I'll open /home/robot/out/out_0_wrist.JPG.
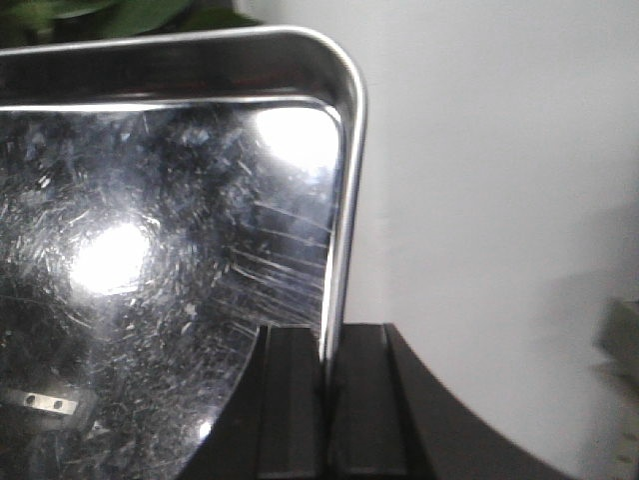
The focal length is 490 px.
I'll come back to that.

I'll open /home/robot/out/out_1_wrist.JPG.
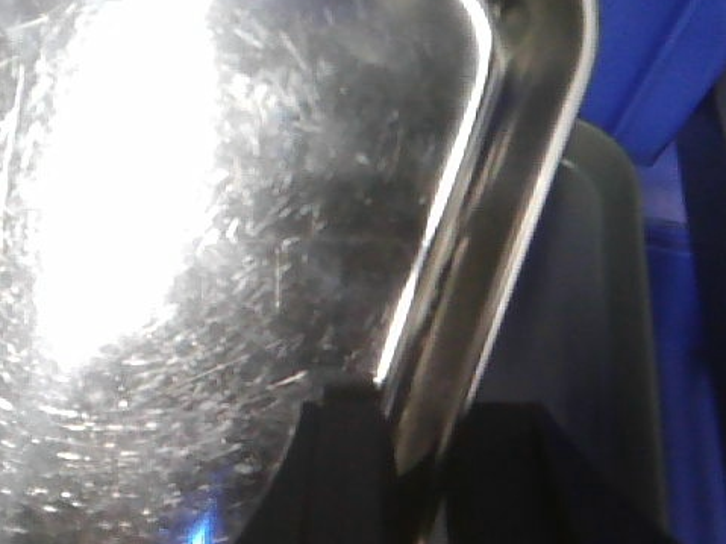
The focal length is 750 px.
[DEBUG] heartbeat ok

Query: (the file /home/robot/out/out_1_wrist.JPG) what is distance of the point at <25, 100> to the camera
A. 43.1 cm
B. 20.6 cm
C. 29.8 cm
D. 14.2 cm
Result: D.
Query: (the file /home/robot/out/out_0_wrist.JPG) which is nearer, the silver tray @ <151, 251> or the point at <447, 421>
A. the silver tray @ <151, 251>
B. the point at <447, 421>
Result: B.
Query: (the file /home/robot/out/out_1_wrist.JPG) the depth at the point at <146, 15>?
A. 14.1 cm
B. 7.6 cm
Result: A.
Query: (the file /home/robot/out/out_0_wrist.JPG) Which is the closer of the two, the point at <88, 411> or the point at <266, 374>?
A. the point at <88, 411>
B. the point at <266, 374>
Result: B.
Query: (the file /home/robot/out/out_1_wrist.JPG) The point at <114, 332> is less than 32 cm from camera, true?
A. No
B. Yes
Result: B.
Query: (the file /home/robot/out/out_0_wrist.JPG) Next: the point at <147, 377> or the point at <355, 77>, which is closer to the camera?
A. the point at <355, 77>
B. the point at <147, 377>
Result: A.
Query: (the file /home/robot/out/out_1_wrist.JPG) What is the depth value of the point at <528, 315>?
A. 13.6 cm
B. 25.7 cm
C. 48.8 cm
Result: B.
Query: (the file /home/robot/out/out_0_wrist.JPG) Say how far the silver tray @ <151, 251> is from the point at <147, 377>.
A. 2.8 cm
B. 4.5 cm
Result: B.
